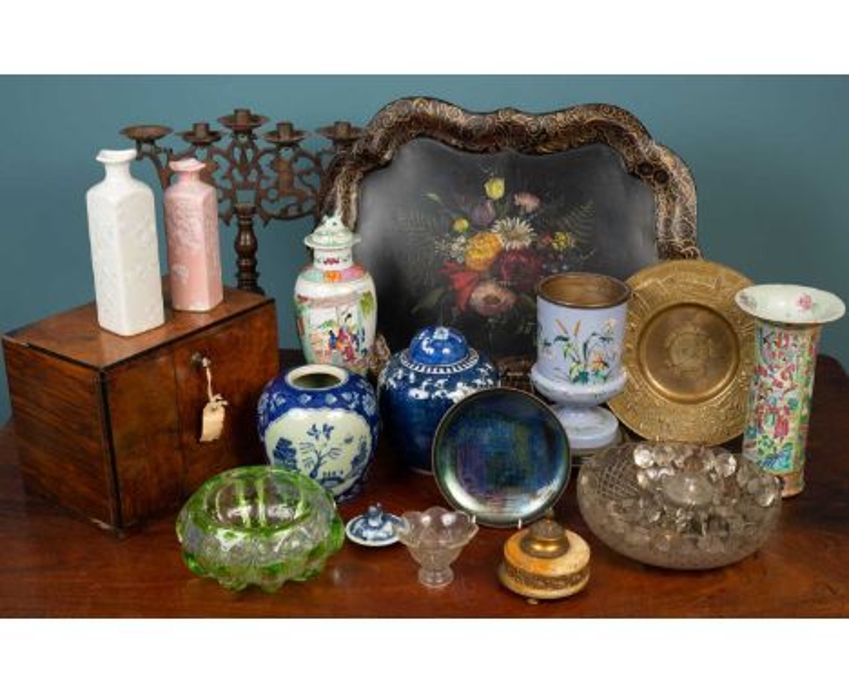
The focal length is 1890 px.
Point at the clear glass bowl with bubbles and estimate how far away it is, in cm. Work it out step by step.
Location: (679, 503)
Opposite edges: (577, 492), (779, 514)
Span in pixels = √((779 - 577)² + (514 - 492)²) = 203 px
True span ≈ 27.5 cm
Depth = focal length × true span / span in pixels = 1890 × 27.5 / 203 = 256.0 cm
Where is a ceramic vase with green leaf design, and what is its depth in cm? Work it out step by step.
Location: (581, 352)
Opposite edges: (579, 273), (585, 452)
Span in pixels = √((585 - 579)² + (452 - 273)²) = 179 px
True span ≈ 25.5 cm
Depth = focal length × true span / span in pixels = 1890 × 25.5 / 179 = 269.2 cm
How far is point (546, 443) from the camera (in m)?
2.616
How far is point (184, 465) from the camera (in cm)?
264.6
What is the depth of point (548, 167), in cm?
283.2
